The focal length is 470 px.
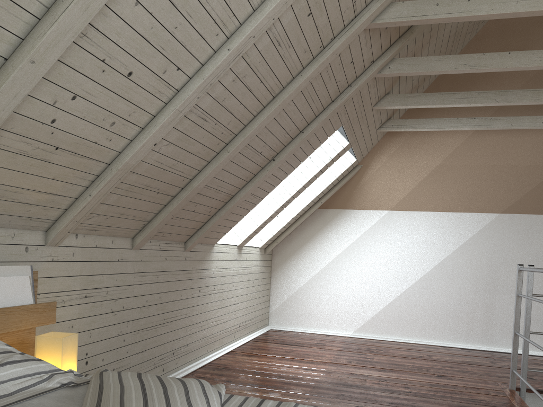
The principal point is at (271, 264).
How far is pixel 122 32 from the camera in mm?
1257

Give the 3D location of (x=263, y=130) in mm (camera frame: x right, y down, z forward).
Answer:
(-39, -681, 2377)

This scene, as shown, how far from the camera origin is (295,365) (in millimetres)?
3387

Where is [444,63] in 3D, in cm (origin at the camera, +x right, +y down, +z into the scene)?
(96, -111, 259)

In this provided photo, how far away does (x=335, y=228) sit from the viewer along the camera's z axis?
4785mm

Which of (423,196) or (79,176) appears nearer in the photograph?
(79,176)

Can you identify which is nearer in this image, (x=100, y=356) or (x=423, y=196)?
(x=100, y=356)

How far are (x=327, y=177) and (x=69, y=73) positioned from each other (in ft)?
10.7

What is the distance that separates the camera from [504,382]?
3224 mm

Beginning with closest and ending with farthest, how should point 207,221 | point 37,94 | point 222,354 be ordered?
point 37,94
point 207,221
point 222,354

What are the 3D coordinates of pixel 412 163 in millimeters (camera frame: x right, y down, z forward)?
(1296, -926, 4292)

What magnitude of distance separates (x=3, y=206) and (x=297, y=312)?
12.0 feet

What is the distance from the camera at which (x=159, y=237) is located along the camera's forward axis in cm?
259

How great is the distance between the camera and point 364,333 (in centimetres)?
472

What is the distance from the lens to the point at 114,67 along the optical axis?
134cm

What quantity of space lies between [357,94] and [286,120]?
0.68 metres

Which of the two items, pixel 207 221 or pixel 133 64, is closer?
pixel 133 64

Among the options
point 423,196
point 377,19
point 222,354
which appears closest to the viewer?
point 377,19

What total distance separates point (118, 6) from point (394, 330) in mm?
4041

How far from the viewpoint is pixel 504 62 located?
251 centimetres

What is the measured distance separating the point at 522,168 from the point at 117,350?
3667 millimetres

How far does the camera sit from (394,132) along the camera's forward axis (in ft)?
13.7

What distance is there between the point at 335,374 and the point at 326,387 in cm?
33
